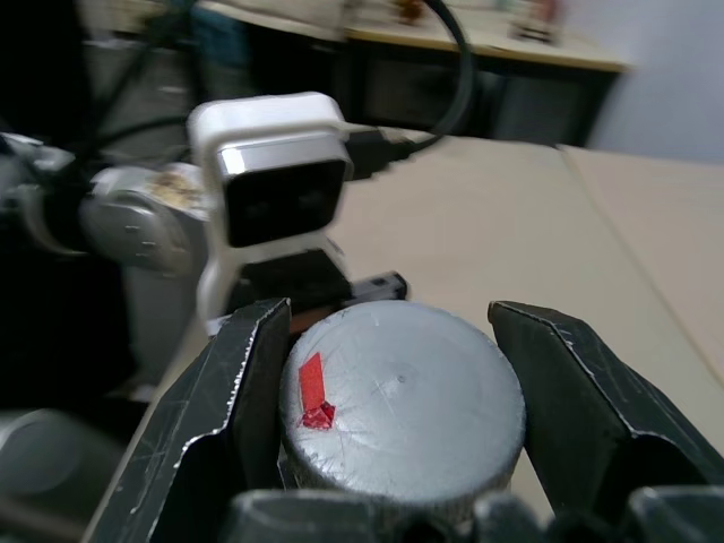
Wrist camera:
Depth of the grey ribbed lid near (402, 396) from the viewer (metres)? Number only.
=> 0.077
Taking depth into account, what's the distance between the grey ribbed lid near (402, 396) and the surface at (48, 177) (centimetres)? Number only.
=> 25.5
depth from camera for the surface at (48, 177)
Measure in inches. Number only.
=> 9.6
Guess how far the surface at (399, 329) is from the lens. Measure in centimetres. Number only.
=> 8.9
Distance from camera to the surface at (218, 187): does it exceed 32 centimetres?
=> No.
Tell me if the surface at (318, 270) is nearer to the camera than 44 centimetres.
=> Yes.
